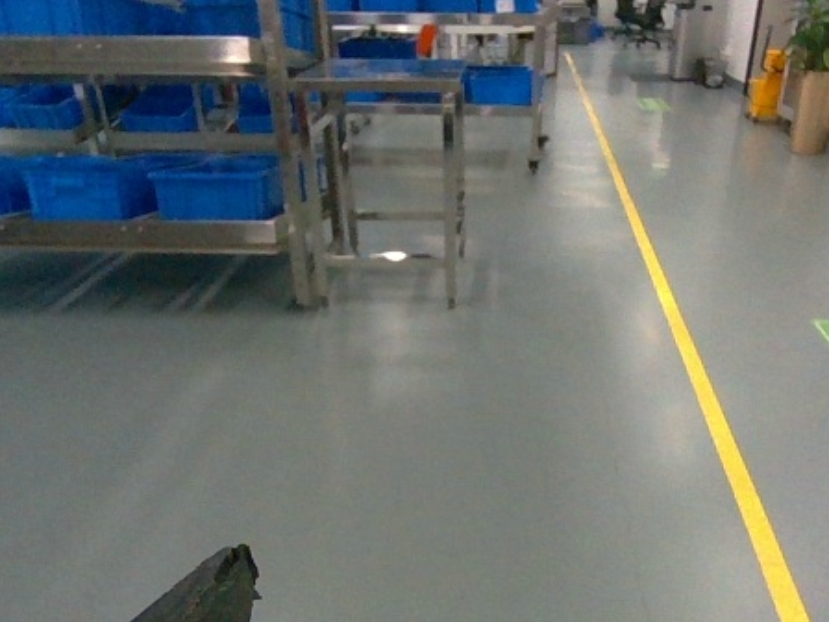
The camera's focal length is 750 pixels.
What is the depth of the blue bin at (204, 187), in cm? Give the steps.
Actual span ≈ 38.5 cm
Opposite edges: (156, 187), (280, 187)
Apparent span = 280 − 156 = 124 px
Depth = focal length × actual span ÷ apparent span = 750 × 38.5 ÷ 124 = 232.9 cm
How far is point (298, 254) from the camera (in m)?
2.549
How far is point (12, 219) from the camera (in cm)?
240.4
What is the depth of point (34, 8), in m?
2.145
